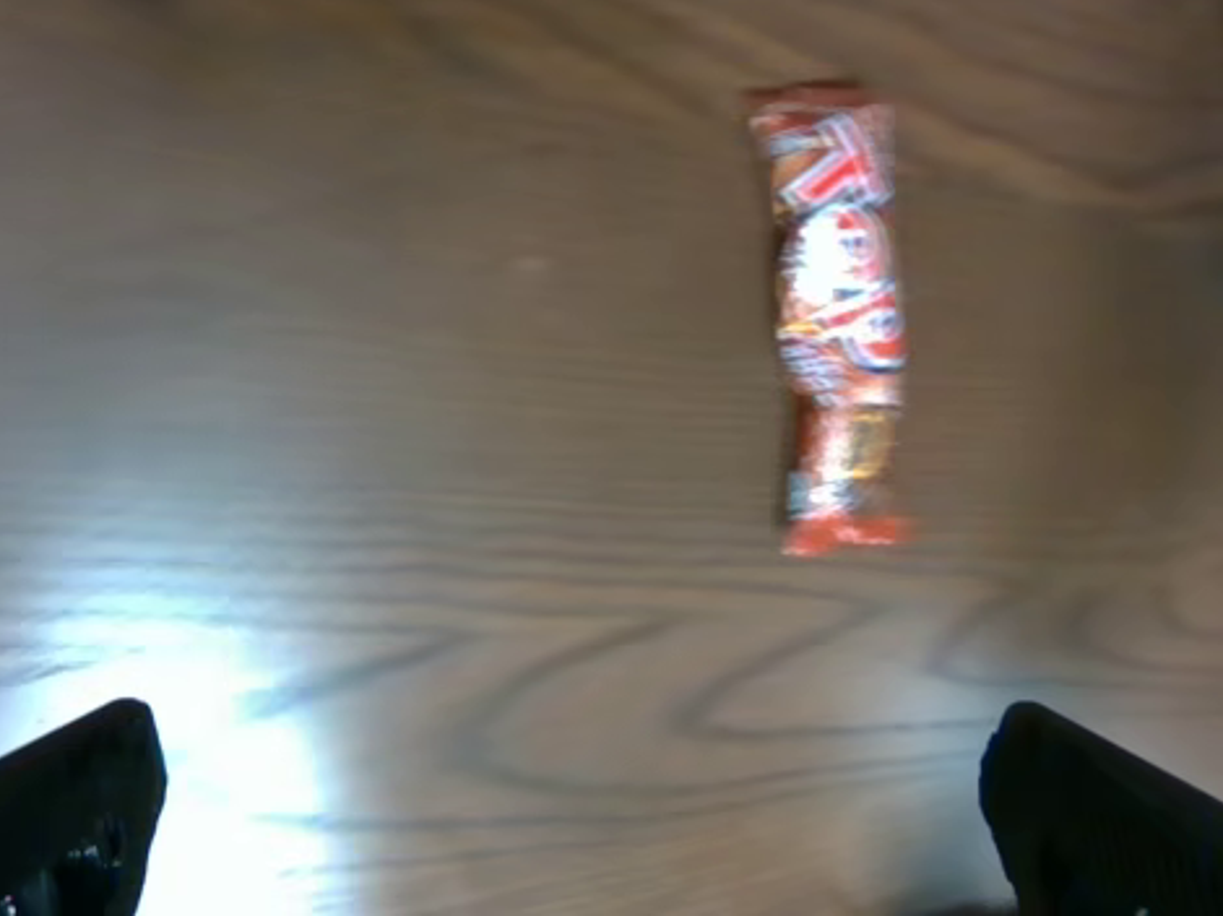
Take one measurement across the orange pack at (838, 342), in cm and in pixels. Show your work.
Actual size ≈ 17.5 cm
Edges: (817, 85), (855, 541)
Size in the image = sqrt((855 - 817)^2 + (541 - 85)^2) = 458 px
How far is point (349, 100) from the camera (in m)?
0.238
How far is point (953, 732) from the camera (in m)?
0.425
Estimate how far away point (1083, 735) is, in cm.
7.9
